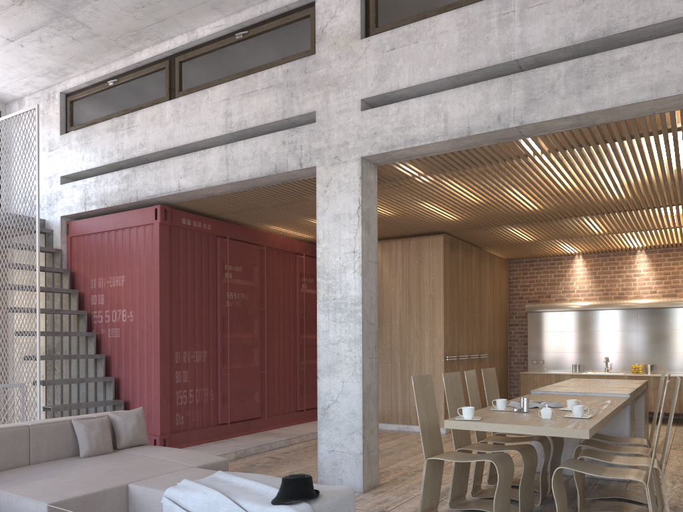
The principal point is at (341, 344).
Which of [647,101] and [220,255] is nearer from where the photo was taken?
[647,101]

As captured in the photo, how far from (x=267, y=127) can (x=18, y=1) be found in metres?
2.94

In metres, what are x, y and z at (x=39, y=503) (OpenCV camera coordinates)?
(-1.94, 1.02, 3.76)

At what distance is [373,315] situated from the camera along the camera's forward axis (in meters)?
5.86

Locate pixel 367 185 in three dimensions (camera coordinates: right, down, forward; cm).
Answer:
(26, -157, 576)

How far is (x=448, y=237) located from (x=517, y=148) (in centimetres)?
414

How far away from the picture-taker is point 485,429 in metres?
4.17

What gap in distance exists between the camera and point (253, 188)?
22.2ft

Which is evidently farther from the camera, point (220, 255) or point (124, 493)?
point (220, 255)

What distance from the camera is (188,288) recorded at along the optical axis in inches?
305

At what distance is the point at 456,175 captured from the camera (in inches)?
249

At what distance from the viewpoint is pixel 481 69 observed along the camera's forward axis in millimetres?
5043

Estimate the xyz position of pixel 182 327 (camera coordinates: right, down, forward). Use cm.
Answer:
(-208, -21, 764)

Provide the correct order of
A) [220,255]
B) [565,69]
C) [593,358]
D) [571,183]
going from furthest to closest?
[593,358] > [220,255] > [571,183] > [565,69]

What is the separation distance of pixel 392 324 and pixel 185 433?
393 cm

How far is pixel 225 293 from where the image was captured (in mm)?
8276

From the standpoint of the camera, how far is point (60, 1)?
6243 millimetres

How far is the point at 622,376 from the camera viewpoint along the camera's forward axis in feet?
34.9

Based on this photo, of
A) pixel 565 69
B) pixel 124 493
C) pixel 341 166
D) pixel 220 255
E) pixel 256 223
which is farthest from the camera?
pixel 256 223

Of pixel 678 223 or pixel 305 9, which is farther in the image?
pixel 678 223

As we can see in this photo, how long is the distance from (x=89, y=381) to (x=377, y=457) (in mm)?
3833

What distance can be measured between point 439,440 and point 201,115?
4.62 meters

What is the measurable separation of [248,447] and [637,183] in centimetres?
565
